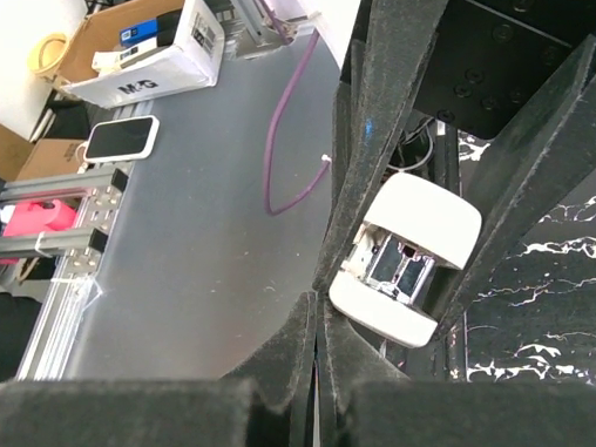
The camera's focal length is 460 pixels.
> nearer the camera? the spot at pixel 73,363 or the spot at pixel 143,135
The spot at pixel 73,363 sits closer.
> Depth reading at the spot at pixel 88,227? In millimeters, please.
Maybe 710 millimetres.
> Depth of the spot at pixel 83,133 from the viewer? In millimeters, please.
Around 2202 millimetres.
> Tell me the distance from the viewpoint to the spot at pixel 275,162. In millimeters, please.
It's about 661 millimetres away.
> What is the true 3D distance from the spot at pixel 73,363 to the spot at pixel 42,112? In millimeters, please.
I'd say 2146 millimetres.
> Along the viewing direction, how far away is the spot at pixel 42,112? In millimeters, please.
Around 2391 millimetres.
